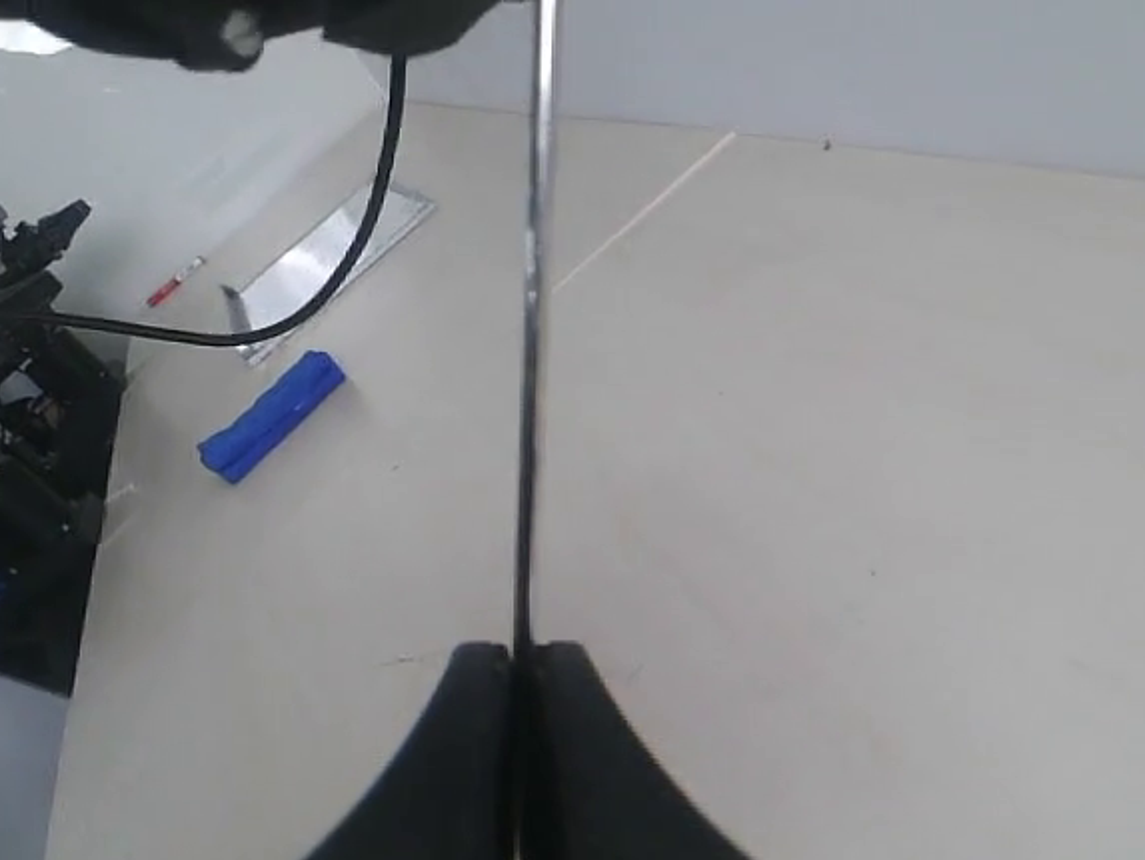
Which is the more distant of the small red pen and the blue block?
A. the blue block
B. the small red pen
B
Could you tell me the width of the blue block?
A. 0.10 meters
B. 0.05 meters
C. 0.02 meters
B
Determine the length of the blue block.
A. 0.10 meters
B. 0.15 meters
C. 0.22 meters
B
